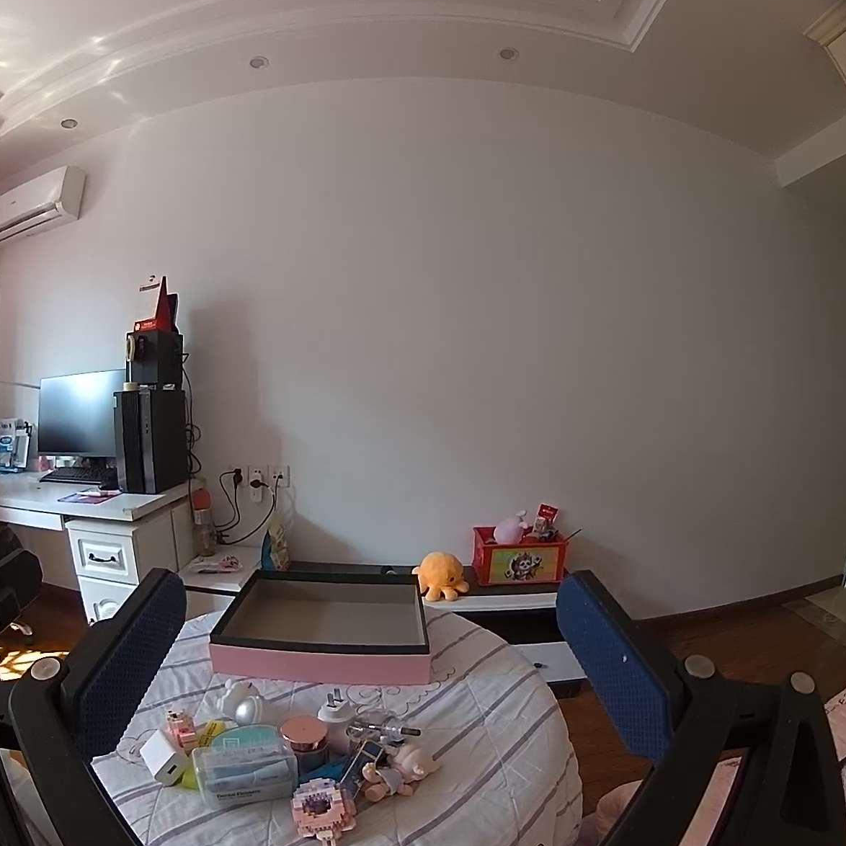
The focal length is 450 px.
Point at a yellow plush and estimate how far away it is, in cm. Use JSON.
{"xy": [438, 573], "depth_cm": 144.0}
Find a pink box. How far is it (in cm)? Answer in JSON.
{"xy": [290, 626], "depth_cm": 64.5}
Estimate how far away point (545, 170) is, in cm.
156.7
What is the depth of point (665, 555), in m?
1.669
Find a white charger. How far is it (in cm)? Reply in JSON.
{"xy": [166, 759], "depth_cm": 30.5}
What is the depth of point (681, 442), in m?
1.620
